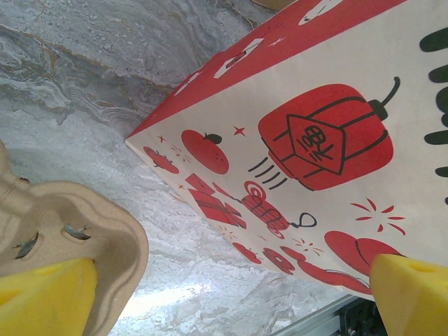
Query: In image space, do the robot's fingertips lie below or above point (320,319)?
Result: above
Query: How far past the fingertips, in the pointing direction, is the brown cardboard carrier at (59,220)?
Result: 105 millimeters
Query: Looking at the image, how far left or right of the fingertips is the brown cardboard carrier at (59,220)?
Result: 134 millimeters to the left
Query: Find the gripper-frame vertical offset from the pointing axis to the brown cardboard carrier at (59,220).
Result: 57 millimeters down
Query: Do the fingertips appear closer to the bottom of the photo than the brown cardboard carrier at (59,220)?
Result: yes
